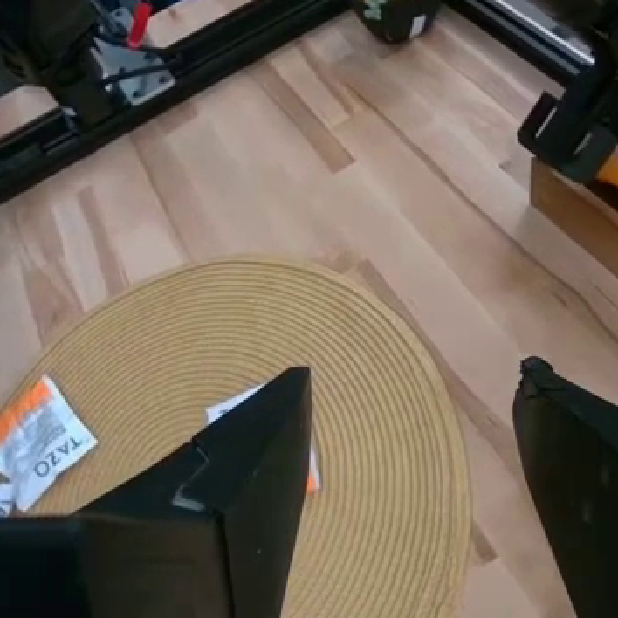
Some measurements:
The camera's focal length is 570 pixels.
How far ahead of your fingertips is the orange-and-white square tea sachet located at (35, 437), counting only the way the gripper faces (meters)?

~0.249 meters.

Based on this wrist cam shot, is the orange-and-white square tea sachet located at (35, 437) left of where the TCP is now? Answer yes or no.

Yes.

